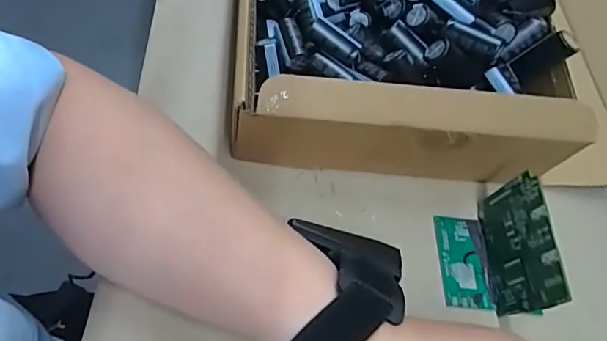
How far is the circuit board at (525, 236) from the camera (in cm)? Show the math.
Edges: (502, 185), (536, 314)
Actual span ≈ 8.0 cm
Apparent span = √((536 − 502)² + (314 − 185)²) = 133 px
Focal length ≈ 470 px
Distance = focal length × actual span ÷ apparent span = 470 × 8.0 ÷ 133 = 28.3 cm
